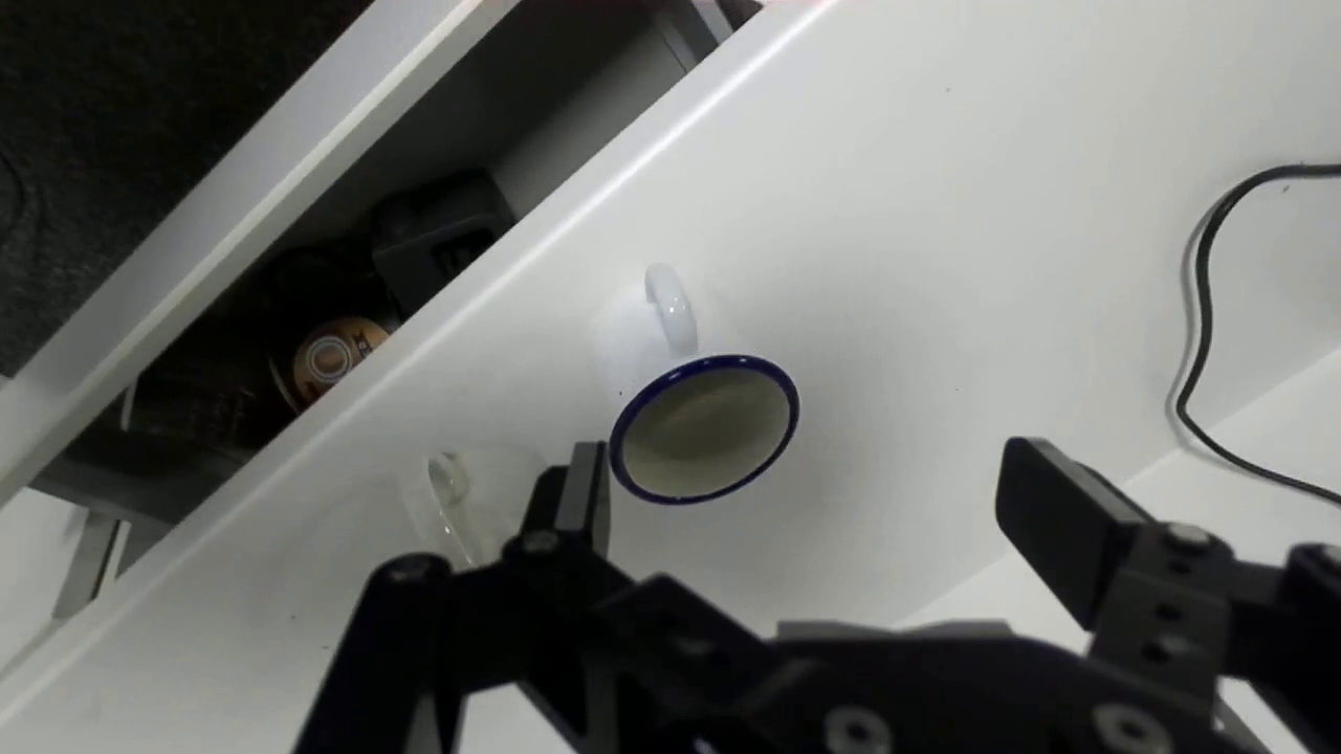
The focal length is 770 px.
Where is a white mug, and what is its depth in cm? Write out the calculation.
Position in the image: (705, 399)
Endpoints: (593, 327), (756, 476)
Size in pixels = sqrt((756 - 593)**2 + (476 - 327)**2) = 221 px
Actual size ~ 11.0 cm
Distance = focal length * actual size / size in pixels = 770 * 11.0 / 221 = 38.3 cm
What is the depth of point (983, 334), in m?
0.478
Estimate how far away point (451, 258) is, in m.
0.487
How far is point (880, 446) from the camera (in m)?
0.520
